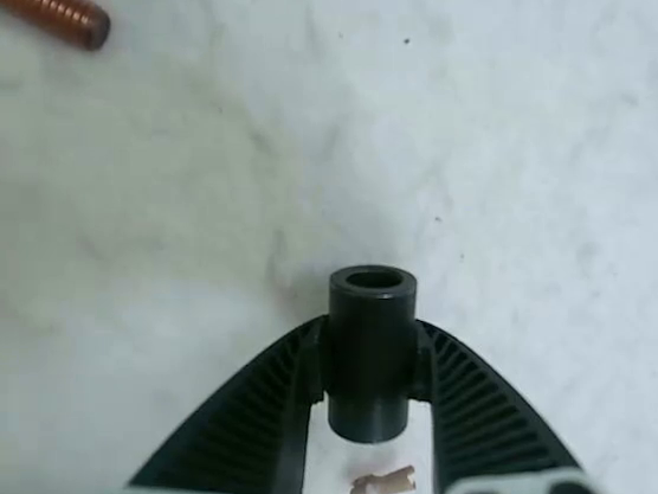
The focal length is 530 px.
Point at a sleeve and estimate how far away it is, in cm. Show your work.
Pixel: (372, 348)
Endpoints: (370, 264), (370, 443)
Span in the image = 443 - 264 = 179 px
Real span ≈ 4.1 cm
Depth = focal length × real span / span in the image = 530 × 4.1 / 179 = 12.1 cm
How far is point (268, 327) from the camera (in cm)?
14.1
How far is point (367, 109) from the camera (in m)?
0.125
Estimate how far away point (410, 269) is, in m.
0.137
